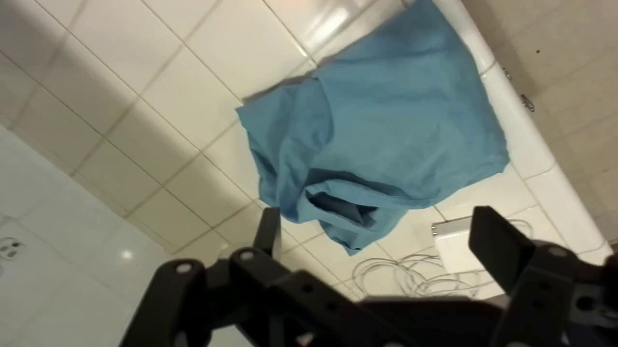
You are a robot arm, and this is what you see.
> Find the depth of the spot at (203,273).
roughly 108 millimeters
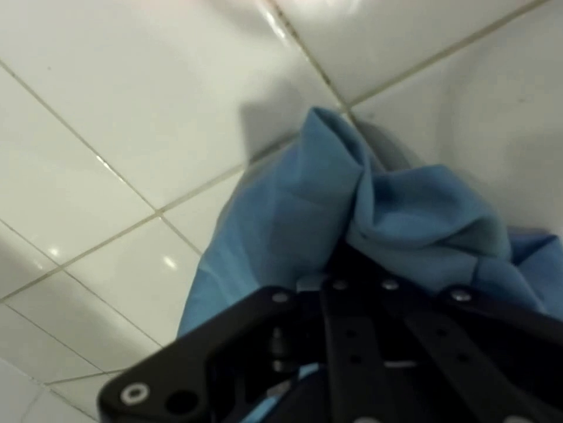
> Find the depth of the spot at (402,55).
roughly 133 millimeters
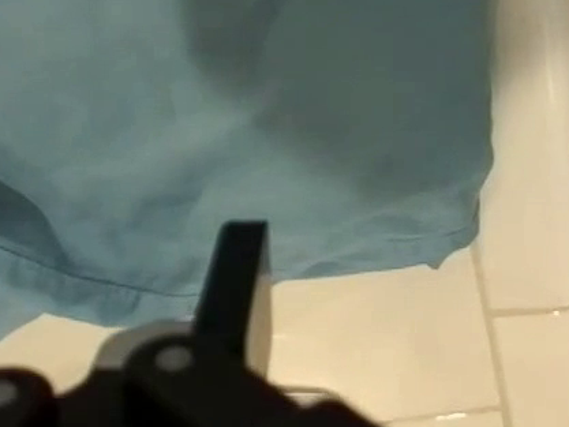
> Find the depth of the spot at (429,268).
roughly 333 millimeters
